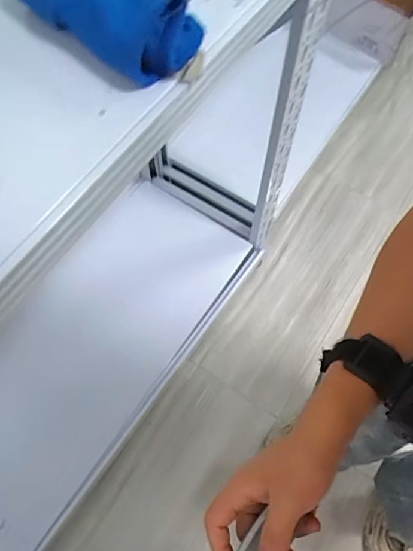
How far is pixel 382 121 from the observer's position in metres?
1.674

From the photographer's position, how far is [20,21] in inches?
20.80

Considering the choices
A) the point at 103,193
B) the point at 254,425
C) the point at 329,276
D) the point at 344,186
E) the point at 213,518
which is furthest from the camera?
the point at 344,186

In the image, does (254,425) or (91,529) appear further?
(254,425)

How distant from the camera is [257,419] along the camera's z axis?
126.2cm

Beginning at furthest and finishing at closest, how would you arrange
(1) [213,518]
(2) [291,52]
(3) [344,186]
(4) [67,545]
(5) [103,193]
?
(3) [344,186] > (4) [67,545] > (2) [291,52] > (5) [103,193] > (1) [213,518]

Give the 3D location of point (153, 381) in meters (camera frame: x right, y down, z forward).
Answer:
(-0.136, 0.277, 1.205)

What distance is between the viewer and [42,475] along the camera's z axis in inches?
41.46

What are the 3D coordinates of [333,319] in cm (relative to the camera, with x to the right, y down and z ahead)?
(37.2, 12.9, 134.7)

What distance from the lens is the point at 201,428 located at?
1.230 m

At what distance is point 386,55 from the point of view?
5.287 feet

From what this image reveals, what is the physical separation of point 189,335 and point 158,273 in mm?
199

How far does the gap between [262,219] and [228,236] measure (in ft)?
0.339

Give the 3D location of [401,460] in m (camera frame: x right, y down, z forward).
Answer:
(0.418, 0.397, 0.965)

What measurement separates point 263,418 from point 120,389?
401 millimetres

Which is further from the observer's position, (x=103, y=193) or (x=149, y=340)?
(x=149, y=340)

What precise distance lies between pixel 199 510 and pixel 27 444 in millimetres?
458

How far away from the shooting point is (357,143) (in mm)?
1593

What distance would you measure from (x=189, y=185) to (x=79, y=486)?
84.8 centimetres

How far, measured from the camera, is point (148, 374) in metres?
1.200

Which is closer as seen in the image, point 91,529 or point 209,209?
point 91,529

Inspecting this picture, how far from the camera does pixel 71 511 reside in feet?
3.540

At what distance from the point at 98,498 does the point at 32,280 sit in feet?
2.819
